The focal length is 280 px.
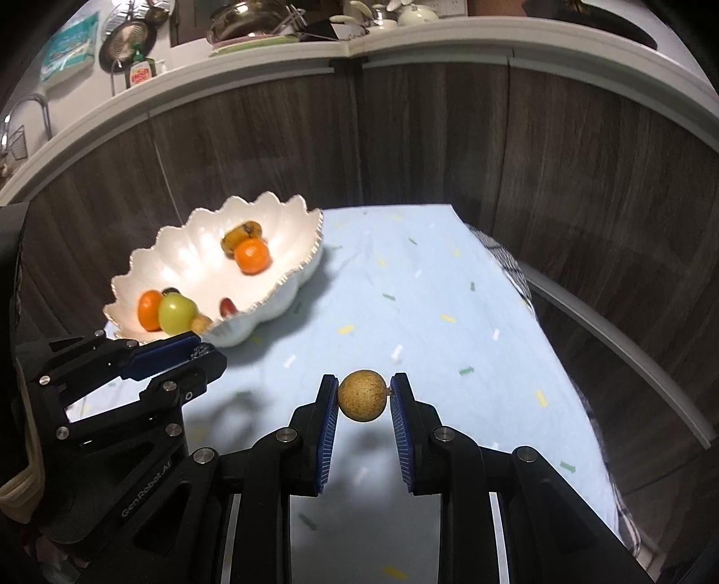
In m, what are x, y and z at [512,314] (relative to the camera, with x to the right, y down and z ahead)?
(0.151, 0.004, 0.252)

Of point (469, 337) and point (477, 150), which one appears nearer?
point (469, 337)

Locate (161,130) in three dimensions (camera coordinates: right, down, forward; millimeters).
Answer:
(-367, -326, 319)

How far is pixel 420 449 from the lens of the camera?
7.3 centimetres

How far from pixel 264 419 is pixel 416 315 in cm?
17.1

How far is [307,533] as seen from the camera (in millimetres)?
135

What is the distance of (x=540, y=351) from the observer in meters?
0.216

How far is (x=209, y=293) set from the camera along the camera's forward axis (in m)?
0.312

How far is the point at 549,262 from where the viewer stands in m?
0.350

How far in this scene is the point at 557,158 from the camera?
0.841 feet

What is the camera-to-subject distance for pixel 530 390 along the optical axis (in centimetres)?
19.3

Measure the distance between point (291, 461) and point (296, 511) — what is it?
4.84 inches

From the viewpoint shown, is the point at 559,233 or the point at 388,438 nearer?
the point at 388,438

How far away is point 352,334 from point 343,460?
0.119 meters

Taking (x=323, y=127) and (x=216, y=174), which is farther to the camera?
(x=323, y=127)

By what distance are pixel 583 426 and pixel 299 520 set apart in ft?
0.744

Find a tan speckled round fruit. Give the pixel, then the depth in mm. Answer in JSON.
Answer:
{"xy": [362, 395], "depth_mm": 106}

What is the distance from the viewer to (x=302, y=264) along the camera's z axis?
0.247 m
